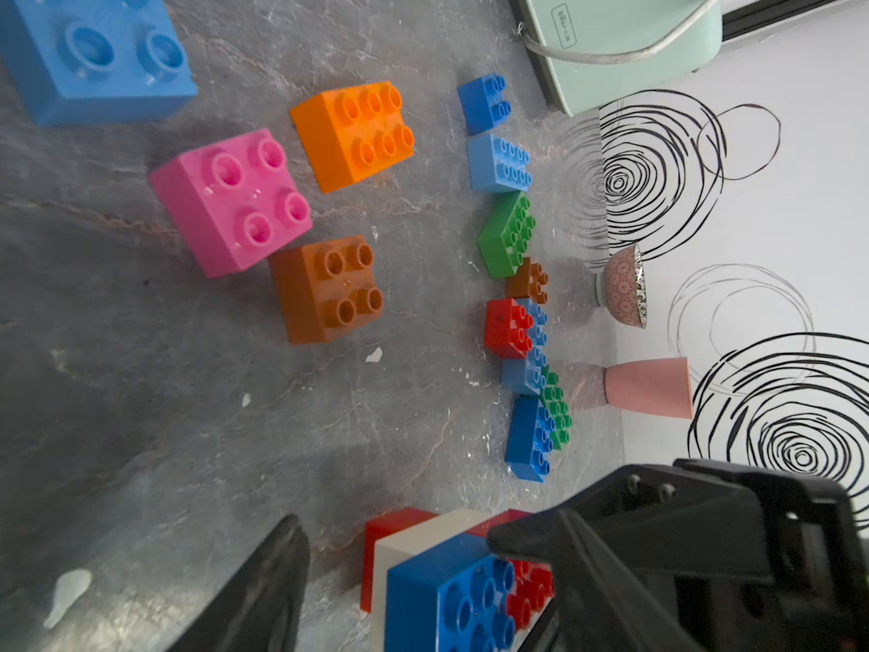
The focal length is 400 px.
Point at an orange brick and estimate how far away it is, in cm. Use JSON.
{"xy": [356, 136], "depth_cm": 16.0}
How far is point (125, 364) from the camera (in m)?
0.104
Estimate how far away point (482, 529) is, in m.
0.163
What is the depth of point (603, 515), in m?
0.159
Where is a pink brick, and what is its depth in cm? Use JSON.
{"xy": [232, 198], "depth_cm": 11.4}
